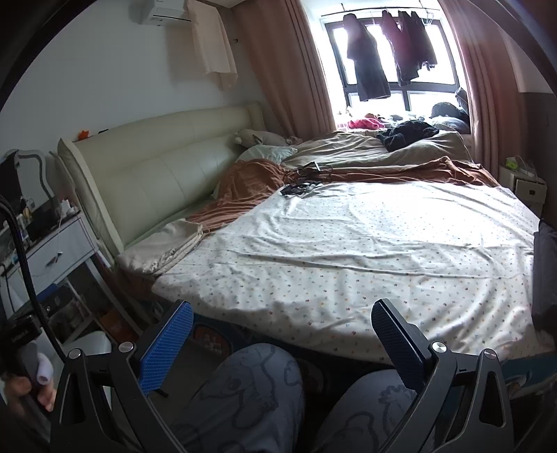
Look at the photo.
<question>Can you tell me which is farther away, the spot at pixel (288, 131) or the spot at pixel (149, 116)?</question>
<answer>That would be the spot at pixel (288, 131).</answer>
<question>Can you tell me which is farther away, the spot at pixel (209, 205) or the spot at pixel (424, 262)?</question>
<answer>That would be the spot at pixel (209, 205).</answer>
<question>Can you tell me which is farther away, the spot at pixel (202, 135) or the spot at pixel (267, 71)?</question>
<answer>That would be the spot at pixel (267, 71).</answer>
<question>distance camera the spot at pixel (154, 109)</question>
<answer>It's roughly 1059 mm from the lens.</answer>
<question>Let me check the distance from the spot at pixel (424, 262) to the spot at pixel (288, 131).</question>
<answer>Around 1821 mm, point to point.</answer>
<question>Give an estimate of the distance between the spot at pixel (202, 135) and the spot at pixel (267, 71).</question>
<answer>It's about 957 mm.</answer>
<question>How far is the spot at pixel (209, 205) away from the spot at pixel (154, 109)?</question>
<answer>815 mm</answer>
